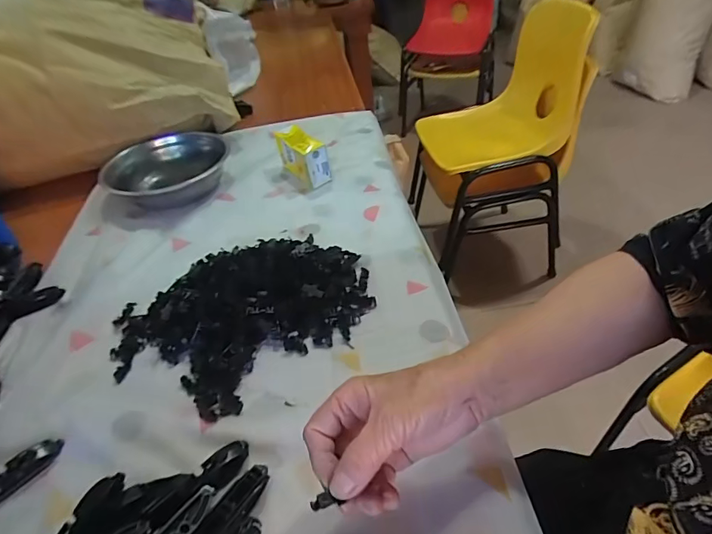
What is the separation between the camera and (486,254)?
1.189 meters

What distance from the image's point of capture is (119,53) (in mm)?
768

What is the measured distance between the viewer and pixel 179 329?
464mm

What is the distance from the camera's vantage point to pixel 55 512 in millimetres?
354

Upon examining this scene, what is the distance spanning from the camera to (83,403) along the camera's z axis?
0.422 m

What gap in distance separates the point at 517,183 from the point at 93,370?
97.9 centimetres

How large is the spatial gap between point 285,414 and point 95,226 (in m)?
0.454

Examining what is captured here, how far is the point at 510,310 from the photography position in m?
1.207

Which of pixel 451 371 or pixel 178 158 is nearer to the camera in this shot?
pixel 451 371

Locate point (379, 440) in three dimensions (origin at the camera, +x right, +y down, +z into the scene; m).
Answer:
(0.014, 0.106, 0.264)

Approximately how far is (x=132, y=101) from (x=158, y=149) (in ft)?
0.282

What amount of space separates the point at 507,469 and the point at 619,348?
13.1 cm

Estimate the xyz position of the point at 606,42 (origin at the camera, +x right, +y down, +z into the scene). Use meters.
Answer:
(1.092, -0.980, 1.881)

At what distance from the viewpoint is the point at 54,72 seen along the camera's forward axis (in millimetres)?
690

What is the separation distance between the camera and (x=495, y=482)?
336 millimetres

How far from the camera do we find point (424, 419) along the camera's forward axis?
0.271 m

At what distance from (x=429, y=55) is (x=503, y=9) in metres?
1.058

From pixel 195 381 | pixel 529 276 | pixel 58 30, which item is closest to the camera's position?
pixel 195 381

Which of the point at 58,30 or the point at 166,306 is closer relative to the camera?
the point at 166,306

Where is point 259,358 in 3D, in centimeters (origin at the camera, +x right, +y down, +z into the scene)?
(-10.2, 9.6, 45.4)

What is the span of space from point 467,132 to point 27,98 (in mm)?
978

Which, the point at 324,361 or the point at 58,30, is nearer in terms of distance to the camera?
the point at 324,361

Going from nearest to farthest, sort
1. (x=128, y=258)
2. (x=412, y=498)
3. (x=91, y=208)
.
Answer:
(x=412, y=498), (x=128, y=258), (x=91, y=208)
